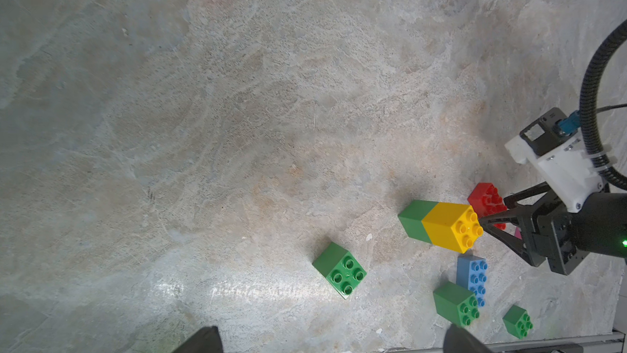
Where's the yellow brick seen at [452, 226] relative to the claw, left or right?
Right
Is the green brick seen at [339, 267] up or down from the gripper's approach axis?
Down
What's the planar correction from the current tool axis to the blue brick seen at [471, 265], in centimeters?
18.1 centimeters right; 12.7 centimeters down
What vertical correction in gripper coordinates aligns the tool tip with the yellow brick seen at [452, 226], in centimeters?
3.1 centimeters down
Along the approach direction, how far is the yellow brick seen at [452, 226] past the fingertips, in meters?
Approx. 0.121 meters
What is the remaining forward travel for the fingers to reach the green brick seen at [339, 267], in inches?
Approx. 4.2 inches
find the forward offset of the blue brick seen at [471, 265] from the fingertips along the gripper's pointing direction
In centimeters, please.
Approx. 18.2 centimeters
